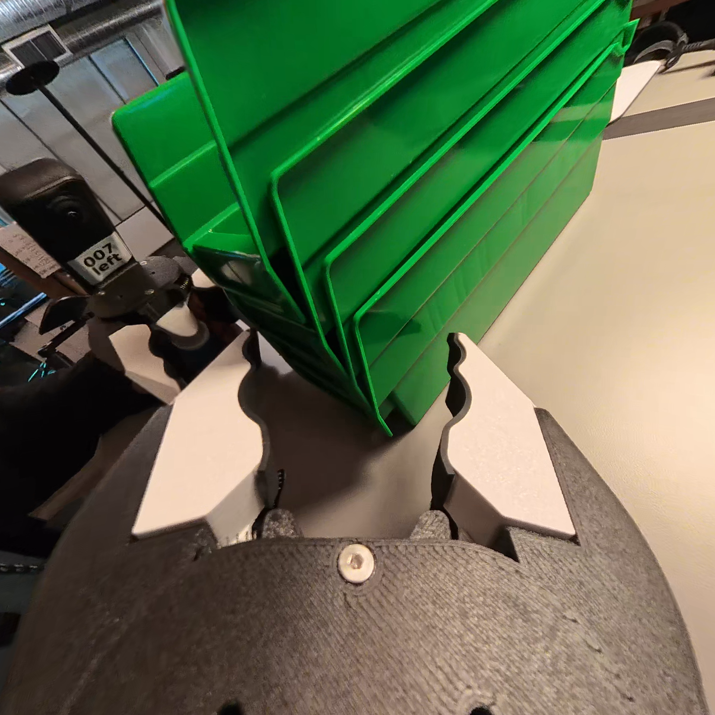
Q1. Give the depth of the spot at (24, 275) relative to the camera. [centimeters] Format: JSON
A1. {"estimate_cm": 206}

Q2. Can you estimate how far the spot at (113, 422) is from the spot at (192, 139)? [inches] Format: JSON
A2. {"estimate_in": 15}

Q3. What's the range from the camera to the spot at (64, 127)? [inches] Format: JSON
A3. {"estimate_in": 192}

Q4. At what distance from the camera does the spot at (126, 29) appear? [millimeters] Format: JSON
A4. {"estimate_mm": 4532}

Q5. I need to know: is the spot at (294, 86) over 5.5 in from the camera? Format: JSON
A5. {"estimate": false}

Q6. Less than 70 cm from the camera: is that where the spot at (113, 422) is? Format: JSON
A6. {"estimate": true}

